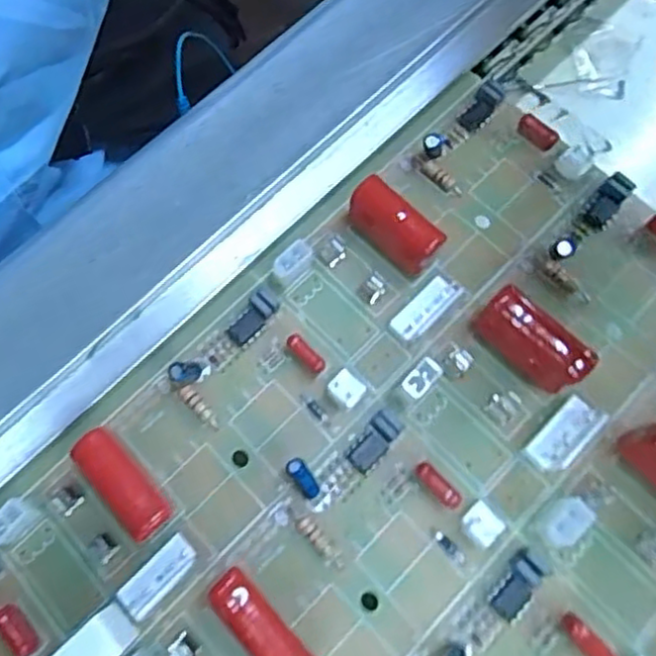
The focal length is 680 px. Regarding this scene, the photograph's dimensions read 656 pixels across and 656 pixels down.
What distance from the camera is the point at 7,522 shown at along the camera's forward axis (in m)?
0.156

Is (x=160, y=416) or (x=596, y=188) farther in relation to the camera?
(x=596, y=188)

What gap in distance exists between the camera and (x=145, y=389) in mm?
178

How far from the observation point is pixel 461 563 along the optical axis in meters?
0.175

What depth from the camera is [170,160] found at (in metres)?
0.182

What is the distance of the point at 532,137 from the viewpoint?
0.206 meters

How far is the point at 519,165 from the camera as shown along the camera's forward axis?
8.08 inches

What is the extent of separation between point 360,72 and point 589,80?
0.202m

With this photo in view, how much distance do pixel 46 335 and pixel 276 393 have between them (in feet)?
0.203

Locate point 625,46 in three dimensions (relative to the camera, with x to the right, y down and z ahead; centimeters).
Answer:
(14.4, -14.1, 34.9)

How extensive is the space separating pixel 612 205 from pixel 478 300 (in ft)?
0.160

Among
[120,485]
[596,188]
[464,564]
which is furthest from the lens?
[596,188]

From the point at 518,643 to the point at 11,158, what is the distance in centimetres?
20.3

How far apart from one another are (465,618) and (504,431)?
45 mm

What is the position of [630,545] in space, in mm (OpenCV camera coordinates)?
(69, 50, 182)

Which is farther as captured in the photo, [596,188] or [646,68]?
[646,68]

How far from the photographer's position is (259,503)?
17.4 cm

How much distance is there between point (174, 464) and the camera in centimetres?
17.4

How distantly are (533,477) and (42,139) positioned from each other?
0.612ft

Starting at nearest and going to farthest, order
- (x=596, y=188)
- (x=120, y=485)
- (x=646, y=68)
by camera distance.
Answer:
(x=120, y=485) < (x=596, y=188) < (x=646, y=68)

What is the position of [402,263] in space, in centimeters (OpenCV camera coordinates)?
(1.9, -1.8, 19.0)

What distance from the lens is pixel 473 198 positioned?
0.202 metres
